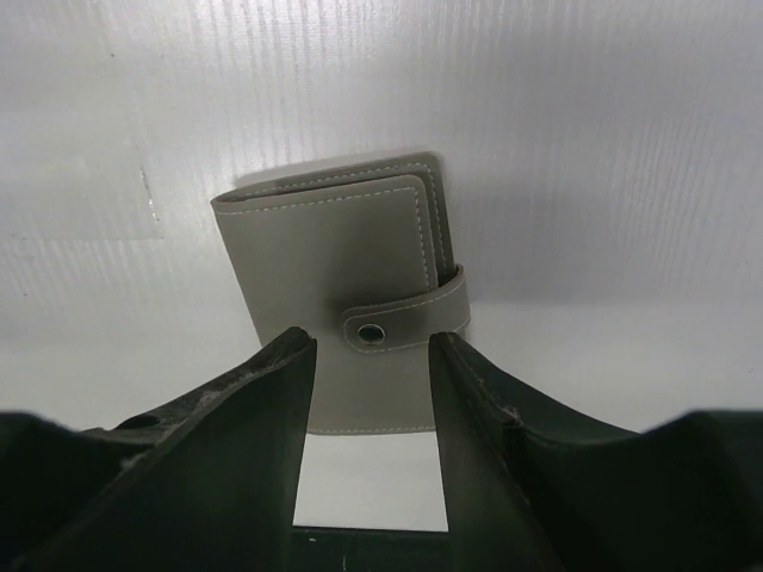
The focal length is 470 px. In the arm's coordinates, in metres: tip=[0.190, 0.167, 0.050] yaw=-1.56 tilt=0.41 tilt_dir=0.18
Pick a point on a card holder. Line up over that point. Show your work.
Card holder: at (322, 274)
Spot straight below the gripper: (377, 313)
Gap right in the picture ≈ -0.020 m
Gap up in the picture ≈ 0.013 m
Picture right, in the arm's axes = (cos(yaw), sin(yaw)) = (cos(-1.56), sin(-1.56)) = (0.011, -1.000)
Picture up, in the arm's axes = (-sin(yaw), cos(yaw)) = (1.000, 0.011)
Move = gap right × picture right + gap up × picture up = -0.020 × (0.011, -1.000) + 0.013 × (1.000, 0.011) = (0.013, 0.020) m
Target = tip + move = (0.190, 0.167) + (0.013, 0.020) = (0.203, 0.187) m
Distance to move = √(0.013² + 0.020²) = 0.024 m
Lined up before moving (within 0.02 m)? 0.024 ≥ 0.02, so no
